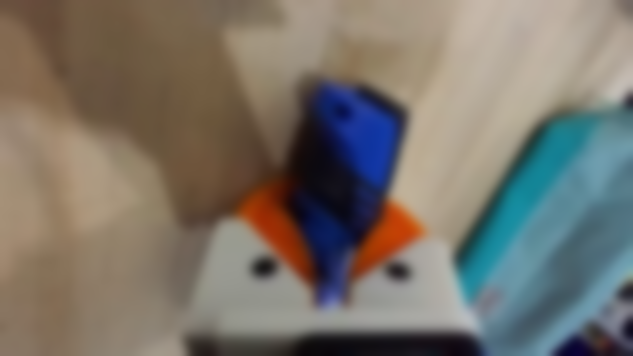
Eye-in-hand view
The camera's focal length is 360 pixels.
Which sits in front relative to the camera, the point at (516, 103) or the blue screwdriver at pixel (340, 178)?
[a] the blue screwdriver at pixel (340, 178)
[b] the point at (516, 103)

a

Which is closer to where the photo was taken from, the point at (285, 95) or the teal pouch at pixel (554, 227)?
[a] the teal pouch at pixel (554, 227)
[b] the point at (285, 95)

b

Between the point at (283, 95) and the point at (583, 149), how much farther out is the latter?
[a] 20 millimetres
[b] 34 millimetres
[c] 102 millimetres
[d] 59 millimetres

c

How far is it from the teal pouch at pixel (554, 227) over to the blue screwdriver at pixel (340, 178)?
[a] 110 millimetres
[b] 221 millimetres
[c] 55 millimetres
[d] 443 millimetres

b

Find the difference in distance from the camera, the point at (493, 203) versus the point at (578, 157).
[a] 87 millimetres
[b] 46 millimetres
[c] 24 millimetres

b

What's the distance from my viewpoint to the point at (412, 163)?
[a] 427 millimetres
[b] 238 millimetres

b

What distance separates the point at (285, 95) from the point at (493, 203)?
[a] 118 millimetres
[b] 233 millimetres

b

